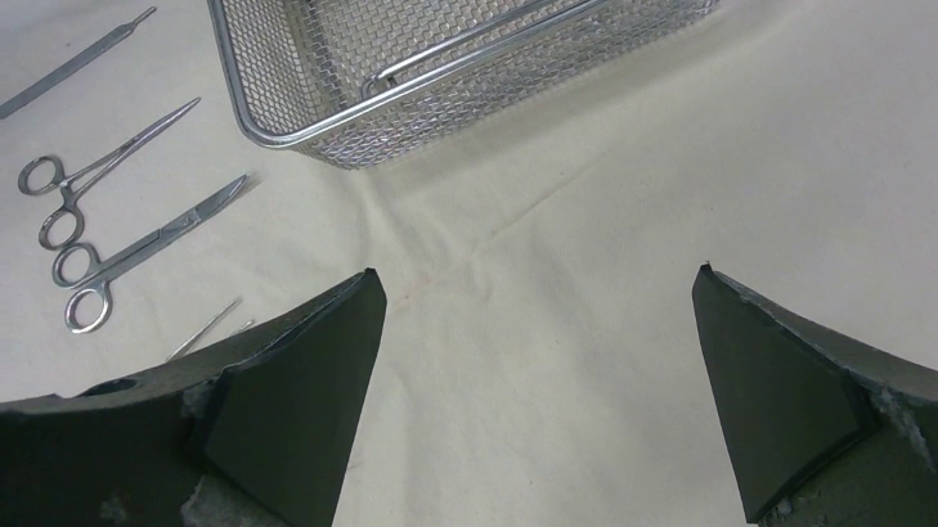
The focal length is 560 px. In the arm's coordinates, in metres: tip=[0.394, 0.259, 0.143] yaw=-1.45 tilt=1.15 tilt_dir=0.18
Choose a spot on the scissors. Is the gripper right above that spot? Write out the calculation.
Scissors: pixel (62, 180)
Spot straight below the gripper: (574, 321)
Gap right in the picture ~ -0.317 m
Gap up in the picture ~ 0.090 m
Picture right, in the arm's axes = (cos(yaw), sin(yaw)) = (cos(-1.45), sin(-1.45)) = (0.121, -0.993)
Picture up, in the arm's axes = (-sin(yaw), cos(yaw)) = (0.993, 0.121)
Move = gap right * picture right + gap up * picture up = -0.317 * (0.121, -0.993) + 0.090 * (0.993, 0.121) = (0.051, 0.326) m
New position = tip + move = (0.394, 0.259) + (0.051, 0.326) = (0.445, 0.585) m
Length of the move = sqrt(0.051**2 + 0.326**2) = 0.330 m
Lined up (within 0.02 m)? 0.330 >= 0.02, so no
